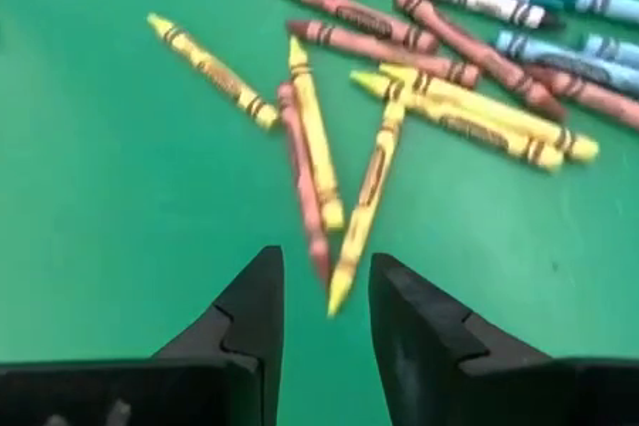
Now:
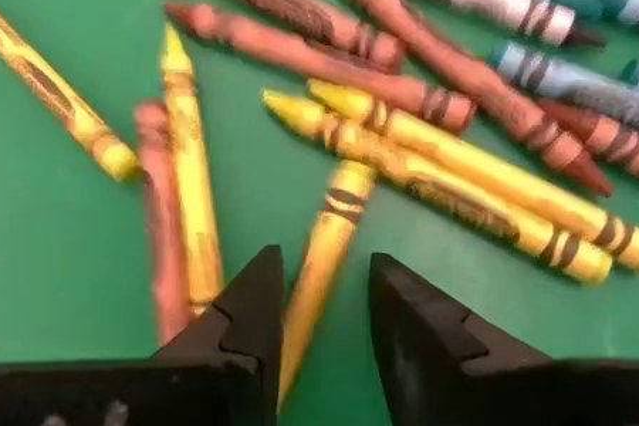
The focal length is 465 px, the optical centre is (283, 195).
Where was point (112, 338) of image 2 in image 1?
[273, 217]
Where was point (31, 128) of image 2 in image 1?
[214, 103]
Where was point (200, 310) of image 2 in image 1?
[325, 195]
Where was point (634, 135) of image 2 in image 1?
[579, 81]
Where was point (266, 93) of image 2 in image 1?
[354, 73]
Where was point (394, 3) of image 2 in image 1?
[430, 11]
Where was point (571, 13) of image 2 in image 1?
[542, 9]
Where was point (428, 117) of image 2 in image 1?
[452, 79]
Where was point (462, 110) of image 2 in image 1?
[473, 73]
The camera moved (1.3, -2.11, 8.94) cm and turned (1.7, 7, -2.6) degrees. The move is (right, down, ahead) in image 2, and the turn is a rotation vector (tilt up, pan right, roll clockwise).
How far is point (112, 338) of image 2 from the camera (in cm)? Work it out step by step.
In image 1: (273, 217)
Lens distortion: small
Corrected for the turn = (273, 217) rotated by (-1.7, -7, 2.6) degrees = (214, 229)
Disparity in y = 229 - 338 = -109 px
Pixels from centre = 229 - 195 = 34 px
Depth = (focal length × move down - pixels from centre × move ahead) / disparity = (465 × (-2.11) - 34 × 8.94) / (-109) = (-981.15 - 303.96) / (-109) = -1285.11 / (-109) = 11.8 cm
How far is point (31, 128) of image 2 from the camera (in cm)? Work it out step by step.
In image 1: (214, 103)
Lens distortion: small
Corrected for the turn = (214, 103) rotated by (-1.7, -7, 2.6) degrees = (159, 111)
Disparity in x = 159 - 31 = 128 px
Pixels from centre = 159 - 283 = -124 px
Depth = (focal length × move right - pixels from centre × move ahead) / disparity = (465 × 1.3 - (-124) × 8.94) / 128 = (604.5 - (-1108.56)) / 128 = 1713.06 / 128 = 13.4 cm
